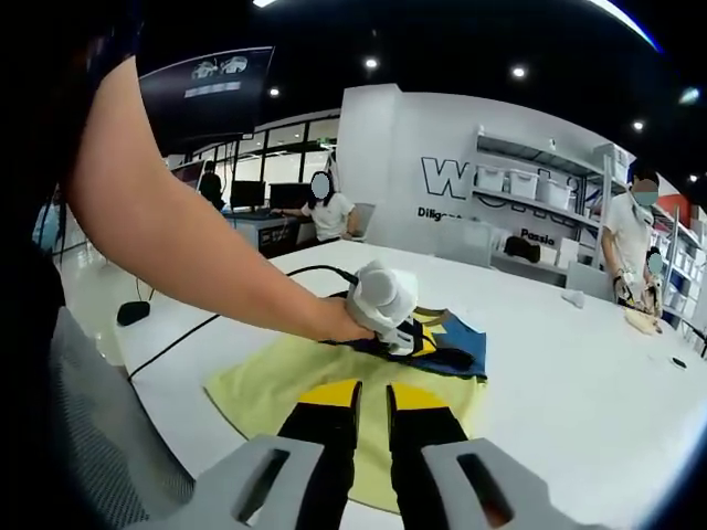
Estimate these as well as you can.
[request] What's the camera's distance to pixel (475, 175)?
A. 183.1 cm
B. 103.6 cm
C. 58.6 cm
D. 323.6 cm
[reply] A. 183.1 cm
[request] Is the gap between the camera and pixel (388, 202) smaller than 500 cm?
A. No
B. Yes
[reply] B. Yes
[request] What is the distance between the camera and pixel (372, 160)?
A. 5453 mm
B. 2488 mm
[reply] B. 2488 mm
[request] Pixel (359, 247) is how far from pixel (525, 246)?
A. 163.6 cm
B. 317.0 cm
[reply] A. 163.6 cm
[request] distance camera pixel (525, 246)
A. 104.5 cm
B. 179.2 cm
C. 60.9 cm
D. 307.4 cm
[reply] B. 179.2 cm
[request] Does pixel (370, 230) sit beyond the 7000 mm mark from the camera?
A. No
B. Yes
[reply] A. No
